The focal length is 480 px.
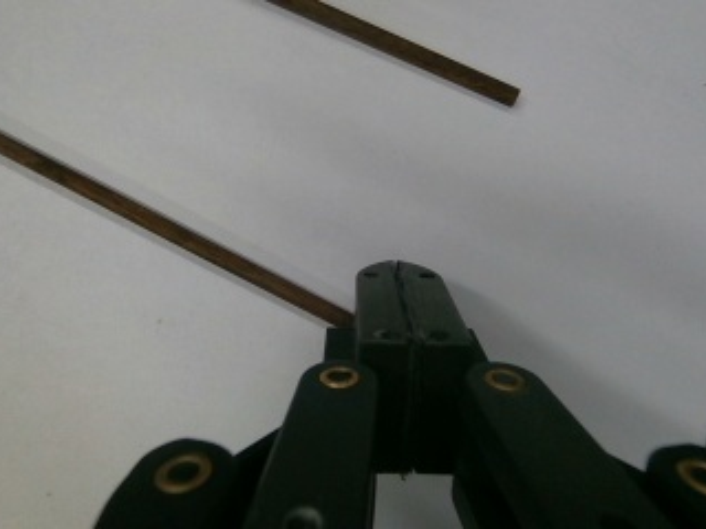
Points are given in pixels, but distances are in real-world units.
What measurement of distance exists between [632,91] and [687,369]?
0.079 m

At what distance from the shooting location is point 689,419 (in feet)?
0.377

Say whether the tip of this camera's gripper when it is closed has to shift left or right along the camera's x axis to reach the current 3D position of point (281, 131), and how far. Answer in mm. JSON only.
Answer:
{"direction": "left", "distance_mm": 28}

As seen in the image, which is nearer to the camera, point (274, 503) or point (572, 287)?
point (274, 503)

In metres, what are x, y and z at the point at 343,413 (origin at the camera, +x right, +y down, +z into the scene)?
(-0.001, 0.019, 0.062)

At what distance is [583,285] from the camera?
0.124m

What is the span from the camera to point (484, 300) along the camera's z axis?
124 millimetres

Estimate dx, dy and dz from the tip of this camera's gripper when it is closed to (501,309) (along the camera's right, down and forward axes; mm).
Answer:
(31, 5, 11)

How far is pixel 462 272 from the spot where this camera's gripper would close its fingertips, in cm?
2.6

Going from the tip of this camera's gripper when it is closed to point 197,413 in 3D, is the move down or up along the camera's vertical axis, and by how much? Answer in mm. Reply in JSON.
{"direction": "down", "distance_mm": 30}

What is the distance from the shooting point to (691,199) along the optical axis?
5.07 inches

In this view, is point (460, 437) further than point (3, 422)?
No

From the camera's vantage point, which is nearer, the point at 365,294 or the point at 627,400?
the point at 365,294

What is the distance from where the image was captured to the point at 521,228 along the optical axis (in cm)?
12.9

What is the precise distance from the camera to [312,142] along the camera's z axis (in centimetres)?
13.7

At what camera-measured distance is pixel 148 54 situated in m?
0.147

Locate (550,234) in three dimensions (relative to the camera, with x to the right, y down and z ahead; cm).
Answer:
(5.2, -0.8, 12.8)

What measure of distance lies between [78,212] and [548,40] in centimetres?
14.8

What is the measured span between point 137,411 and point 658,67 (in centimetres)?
17.4

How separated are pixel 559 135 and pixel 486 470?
0.342 ft

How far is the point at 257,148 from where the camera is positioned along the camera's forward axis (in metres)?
0.136

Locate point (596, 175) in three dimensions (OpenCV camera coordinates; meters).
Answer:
(0.067, -0.025, 0.132)

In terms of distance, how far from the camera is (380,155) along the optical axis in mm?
136

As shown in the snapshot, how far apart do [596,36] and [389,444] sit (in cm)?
14.0

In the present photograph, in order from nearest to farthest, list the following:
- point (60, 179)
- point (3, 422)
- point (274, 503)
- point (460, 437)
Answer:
point (274, 503) → point (460, 437) → point (3, 422) → point (60, 179)

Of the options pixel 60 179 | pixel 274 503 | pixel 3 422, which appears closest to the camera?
pixel 274 503

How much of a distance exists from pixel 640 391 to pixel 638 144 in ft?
0.222
